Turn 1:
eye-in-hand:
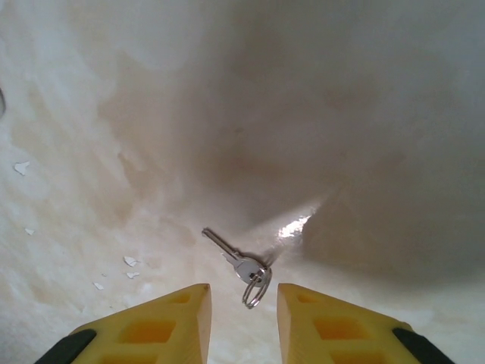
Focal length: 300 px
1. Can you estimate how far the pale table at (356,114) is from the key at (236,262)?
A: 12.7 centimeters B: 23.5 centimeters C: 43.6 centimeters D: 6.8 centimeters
D
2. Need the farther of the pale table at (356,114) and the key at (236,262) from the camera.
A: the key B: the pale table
A
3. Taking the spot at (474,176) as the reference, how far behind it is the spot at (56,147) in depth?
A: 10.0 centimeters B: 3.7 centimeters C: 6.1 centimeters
C
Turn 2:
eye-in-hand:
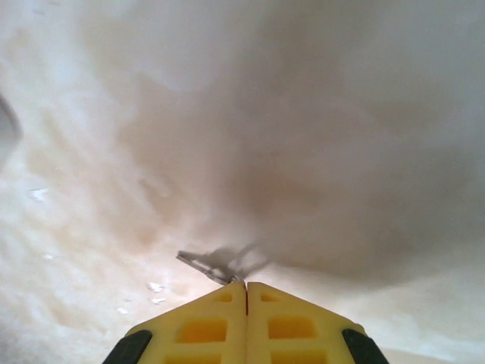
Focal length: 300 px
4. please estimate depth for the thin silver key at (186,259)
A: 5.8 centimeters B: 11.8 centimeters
B
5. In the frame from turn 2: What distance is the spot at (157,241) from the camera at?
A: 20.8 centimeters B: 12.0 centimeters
B
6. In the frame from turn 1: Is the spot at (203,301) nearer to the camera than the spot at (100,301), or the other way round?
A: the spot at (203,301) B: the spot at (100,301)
A
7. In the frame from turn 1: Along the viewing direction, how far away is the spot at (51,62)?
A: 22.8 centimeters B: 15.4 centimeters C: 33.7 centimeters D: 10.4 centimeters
D
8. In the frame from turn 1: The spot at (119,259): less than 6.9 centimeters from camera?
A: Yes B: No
B
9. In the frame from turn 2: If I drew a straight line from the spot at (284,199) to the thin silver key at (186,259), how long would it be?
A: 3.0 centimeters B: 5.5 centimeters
B
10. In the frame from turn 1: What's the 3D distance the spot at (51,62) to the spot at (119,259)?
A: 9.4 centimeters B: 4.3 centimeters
A
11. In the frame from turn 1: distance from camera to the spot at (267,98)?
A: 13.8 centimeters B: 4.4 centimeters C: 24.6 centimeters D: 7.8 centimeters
D
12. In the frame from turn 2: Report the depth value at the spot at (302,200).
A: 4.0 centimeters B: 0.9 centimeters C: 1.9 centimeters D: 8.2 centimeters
D
